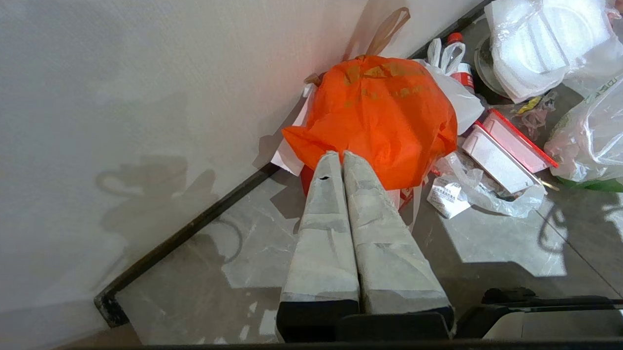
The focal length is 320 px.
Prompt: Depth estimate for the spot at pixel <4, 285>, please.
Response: approximately 15.7 inches

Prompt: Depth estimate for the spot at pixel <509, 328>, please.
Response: approximately 15.5 inches

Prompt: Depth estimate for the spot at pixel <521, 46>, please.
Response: approximately 26.1 inches

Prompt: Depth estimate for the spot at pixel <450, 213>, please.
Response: approximately 26.4 inches

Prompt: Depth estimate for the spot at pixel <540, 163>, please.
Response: approximately 24.5 inches

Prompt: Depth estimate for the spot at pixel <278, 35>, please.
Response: approximately 14.3 inches

